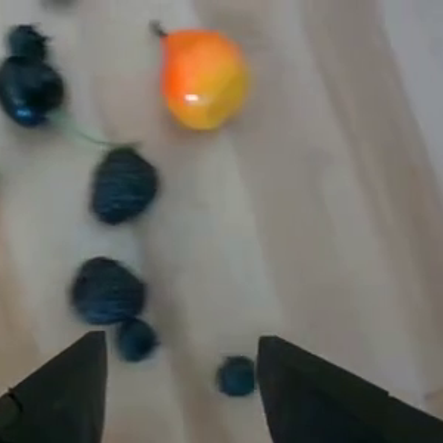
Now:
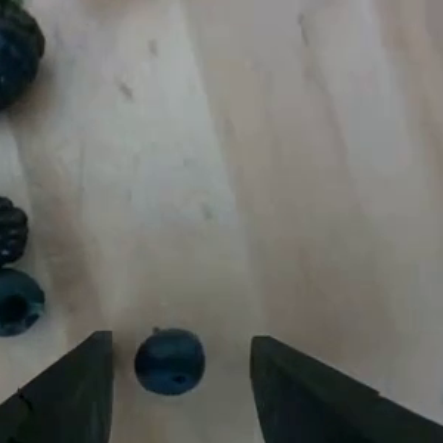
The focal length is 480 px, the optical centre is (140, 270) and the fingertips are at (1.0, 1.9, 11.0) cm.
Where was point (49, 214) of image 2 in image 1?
[156, 283]
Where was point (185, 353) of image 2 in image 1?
[245, 371]
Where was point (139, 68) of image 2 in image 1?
[210, 191]
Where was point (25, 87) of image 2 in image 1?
[146, 205]
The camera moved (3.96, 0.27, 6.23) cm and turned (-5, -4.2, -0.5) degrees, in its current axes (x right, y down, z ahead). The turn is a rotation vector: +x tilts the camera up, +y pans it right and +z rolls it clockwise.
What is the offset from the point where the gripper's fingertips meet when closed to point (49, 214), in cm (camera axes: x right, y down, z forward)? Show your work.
In image 1: (156, 283)
Lens distortion: small
Without the rotation = (156, 283) rotated by (5, 4.2, 0.5) degrees = (192, 241)
Parallax in x = 192 − 49 = 143 px
Pixels from centre = 192 − 140 = 52 px
Depth = (focal length × move right − pixels from centre × move ahead) / parallax = (480 × 3.96 − 52 × 6.23) / 143 = (1900.8 − 323.96) / 143 = 1576.84 / 143 = 11.0 cm
Right of the camera = (x − centre x) × depth / focal length = (49 − 140) × 11.0 / 480 = -2.1 cm
Down from the camera = (y − centre y) × depth / focal length = (214 − 270) × 11.0 / 480 = -1.3 cm
Offset = (right, down, depth) − fingertips = (-2.1, -1.3, 11.0) − (1.0, 1.9, 11.0) = (-3.1, -3.2, 0.0) cm
Between the fingers? no
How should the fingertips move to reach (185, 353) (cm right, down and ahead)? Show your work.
In image 1: (245, 371)
Lens distortion: small
Without the rotation = (245, 371) rotated by (5, 4.2, 0.5) degrees = (280, 330)
Parallax in x = 280 − 185 = 95 px
Pixels from centre = 280 − 140 = 140 px
Depth = (focal length × move right − pixels from centre × move ahead) / parallax = (480 × 3.96 − 140 × 6.23) / 95 = (1900.8 − 872.2) / 95 = 1028.6 / 95 = 10.8 cm
Right of the camera = (x − centre x) × depth / focal length = (185 − 140) × 10.8 / 480 = 1.0 cm
Down from the camera = (y − centre y) × depth / focal length = (353 − 270) × 10.8 / 480 = 1.9 cm
Offset = (right, down, depth) − fingertips = (1.0, 1.9, 10.8) − (1.0, 1.9, 11.0) = (0.0, 0.0, -0.2) cm
Between the fingers? yes
